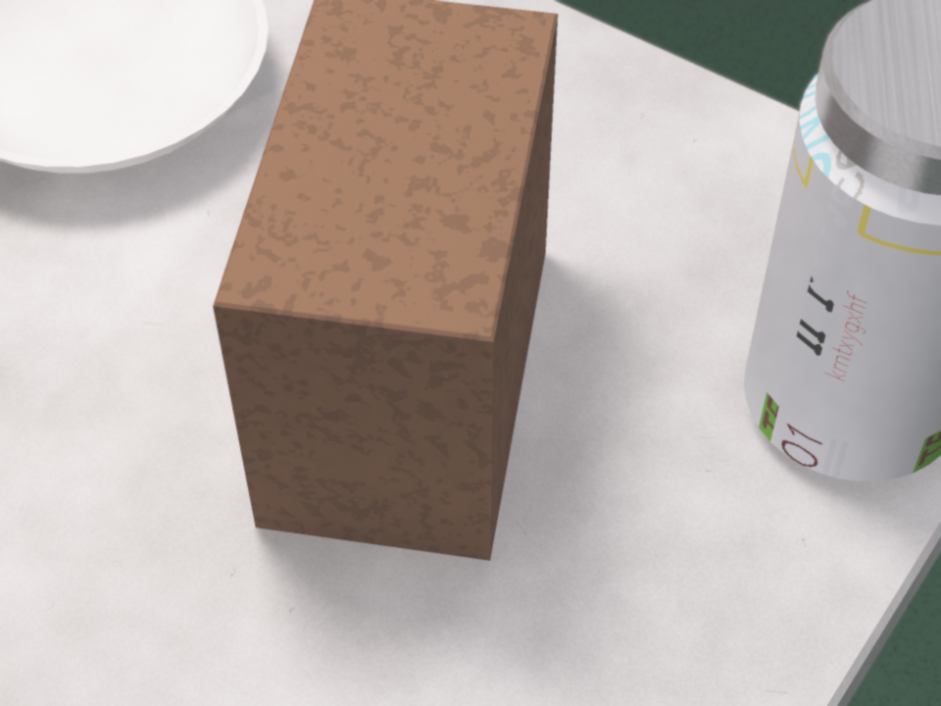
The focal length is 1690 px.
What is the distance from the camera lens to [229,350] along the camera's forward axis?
0.398 metres

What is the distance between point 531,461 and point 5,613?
14.7cm

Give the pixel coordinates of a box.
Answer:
(392, 273)

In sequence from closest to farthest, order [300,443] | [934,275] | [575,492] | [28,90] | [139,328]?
[934,275] < [300,443] < [575,492] < [139,328] < [28,90]

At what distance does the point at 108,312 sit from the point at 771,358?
7.78 inches

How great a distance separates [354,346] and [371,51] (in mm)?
89

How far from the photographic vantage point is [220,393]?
489mm

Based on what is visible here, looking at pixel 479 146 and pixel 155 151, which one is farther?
pixel 155 151

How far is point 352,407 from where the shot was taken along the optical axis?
408mm

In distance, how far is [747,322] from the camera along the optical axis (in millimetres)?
505

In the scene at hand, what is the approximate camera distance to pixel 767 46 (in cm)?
181.1

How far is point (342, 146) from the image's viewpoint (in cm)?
41.5

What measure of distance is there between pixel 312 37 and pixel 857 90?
0.468 ft

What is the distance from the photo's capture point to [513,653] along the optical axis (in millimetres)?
438

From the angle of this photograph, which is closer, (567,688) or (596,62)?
(567,688)

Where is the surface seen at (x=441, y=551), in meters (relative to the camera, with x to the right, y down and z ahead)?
(-0.008, 0.053, 0.455)

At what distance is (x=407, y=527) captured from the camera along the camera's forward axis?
0.447 metres

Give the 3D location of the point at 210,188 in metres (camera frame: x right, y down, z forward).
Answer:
(-0.083, -0.052, 0.539)
